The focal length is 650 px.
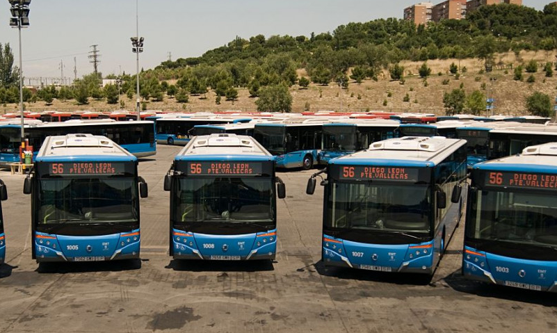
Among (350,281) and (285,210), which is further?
(285,210)

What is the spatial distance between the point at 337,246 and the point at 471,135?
85.1 ft

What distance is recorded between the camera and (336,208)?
46.4 feet

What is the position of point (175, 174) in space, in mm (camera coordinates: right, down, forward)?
(-2333, 189, 14638)

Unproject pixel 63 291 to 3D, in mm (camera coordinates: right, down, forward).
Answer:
(-4426, 2579, 13066)

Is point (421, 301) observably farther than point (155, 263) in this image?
No

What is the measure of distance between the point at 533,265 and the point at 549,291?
2.21 ft

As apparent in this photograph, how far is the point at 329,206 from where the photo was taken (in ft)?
46.5

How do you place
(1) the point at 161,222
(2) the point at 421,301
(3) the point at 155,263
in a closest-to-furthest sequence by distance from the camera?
(2) the point at 421,301 → (3) the point at 155,263 → (1) the point at 161,222

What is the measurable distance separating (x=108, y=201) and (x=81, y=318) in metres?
3.61

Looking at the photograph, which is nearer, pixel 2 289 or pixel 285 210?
pixel 2 289

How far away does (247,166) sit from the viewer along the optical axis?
14826 millimetres

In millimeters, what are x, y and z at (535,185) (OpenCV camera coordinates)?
(4837, 377, 12673)

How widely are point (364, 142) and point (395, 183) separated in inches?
1030

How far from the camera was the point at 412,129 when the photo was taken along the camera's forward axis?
40.8 meters

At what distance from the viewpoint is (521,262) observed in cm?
1245

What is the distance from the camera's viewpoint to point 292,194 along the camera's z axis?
94.6 feet

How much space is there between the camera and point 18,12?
1396 inches

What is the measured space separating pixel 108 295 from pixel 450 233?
388 inches

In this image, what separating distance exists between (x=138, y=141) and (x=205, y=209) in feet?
103

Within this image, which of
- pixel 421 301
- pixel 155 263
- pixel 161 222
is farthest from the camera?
pixel 161 222

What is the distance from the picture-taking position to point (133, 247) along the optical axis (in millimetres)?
14328

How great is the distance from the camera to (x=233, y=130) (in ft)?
135
